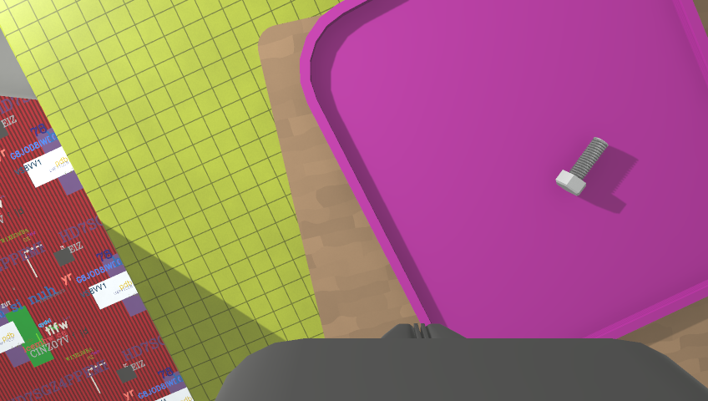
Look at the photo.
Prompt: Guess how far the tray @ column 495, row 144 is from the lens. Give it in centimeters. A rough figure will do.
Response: That's 31 cm.

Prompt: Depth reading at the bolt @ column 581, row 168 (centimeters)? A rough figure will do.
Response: It's 30 cm away.

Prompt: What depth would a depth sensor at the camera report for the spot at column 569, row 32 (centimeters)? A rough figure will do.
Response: Somewhere near 30 cm.

